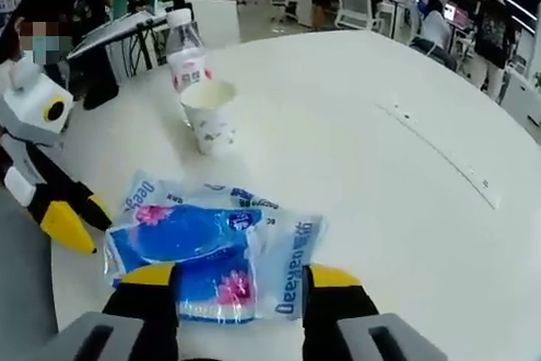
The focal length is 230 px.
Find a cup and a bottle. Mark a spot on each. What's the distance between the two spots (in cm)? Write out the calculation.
Cup: pixel (207, 100), depth ≈ 29.2 cm
Bottle: pixel (185, 45), depth ≈ 26.8 cm
Offset in the image plane ≈ 7.7 cm
Depth offset = 29.2 - 26.8 = 2.4 cm
Total distance = √(offset in the image plane² + depth offset²) = √(7.7² + 2.4²) = 8.1 cm
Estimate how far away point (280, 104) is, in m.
0.380
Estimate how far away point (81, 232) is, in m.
0.145
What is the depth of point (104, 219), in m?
0.203
